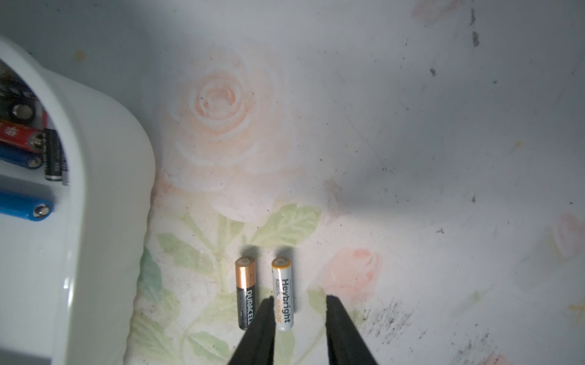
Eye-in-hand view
the black-and-gold battery @ (x=244, y=262) sideways distance from gripper:
Left 0.035 metres
measured fingertip distance to the white battery @ (x=281, y=264):
0.052 metres
forward distance from the fingertips along the approach axis to the black-and-gold battery @ (x=244, y=262):
0.045 metres
